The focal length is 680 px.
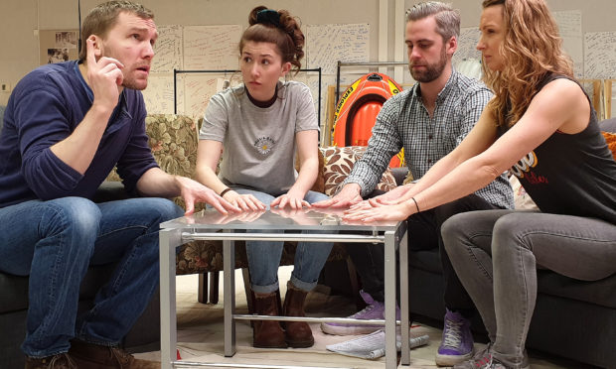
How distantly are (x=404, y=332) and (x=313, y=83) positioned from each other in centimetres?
498

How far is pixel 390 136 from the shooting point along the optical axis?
2.49 metres

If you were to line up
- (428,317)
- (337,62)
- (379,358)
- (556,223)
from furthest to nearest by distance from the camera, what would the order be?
1. (337,62)
2. (428,317)
3. (379,358)
4. (556,223)

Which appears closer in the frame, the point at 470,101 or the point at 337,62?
the point at 470,101

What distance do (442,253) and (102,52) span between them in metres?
1.16

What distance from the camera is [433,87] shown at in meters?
2.39

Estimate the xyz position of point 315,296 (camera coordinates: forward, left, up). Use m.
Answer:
(3.11, -0.03, -0.51)

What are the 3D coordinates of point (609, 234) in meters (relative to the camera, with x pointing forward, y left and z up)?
(1.70, -0.75, -0.12)

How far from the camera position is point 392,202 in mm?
1765

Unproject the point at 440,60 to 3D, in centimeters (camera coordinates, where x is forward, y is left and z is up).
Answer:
(237, -46, 43)

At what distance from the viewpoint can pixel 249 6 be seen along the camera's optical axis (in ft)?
22.6

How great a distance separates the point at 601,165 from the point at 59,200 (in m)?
1.36

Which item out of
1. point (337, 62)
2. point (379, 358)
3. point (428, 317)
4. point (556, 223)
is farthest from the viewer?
point (337, 62)

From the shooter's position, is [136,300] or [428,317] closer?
[136,300]

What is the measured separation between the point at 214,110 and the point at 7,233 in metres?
0.92

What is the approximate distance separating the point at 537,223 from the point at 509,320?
0.82 ft

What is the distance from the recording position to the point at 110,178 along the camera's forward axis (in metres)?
2.66

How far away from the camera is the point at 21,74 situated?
751cm

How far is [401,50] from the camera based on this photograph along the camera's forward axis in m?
6.61

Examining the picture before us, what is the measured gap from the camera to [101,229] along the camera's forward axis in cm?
179

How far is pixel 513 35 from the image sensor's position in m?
1.82

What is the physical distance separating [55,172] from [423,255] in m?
1.26

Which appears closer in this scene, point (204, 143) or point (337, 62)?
point (204, 143)
